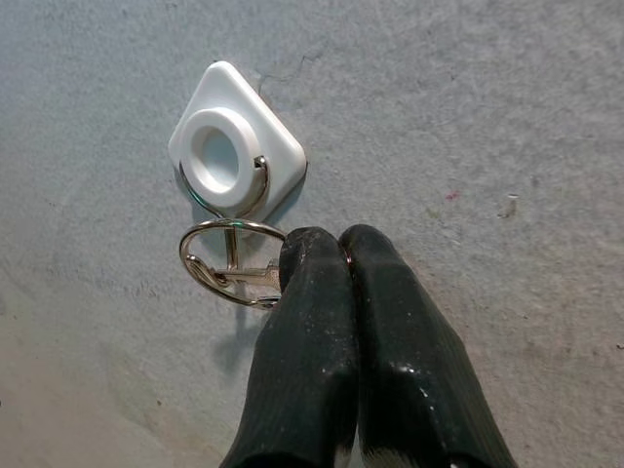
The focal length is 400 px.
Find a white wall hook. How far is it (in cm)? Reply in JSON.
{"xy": [236, 150], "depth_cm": 11.4}
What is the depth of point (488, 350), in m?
0.101
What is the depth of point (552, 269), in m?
0.087
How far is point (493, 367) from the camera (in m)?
0.102
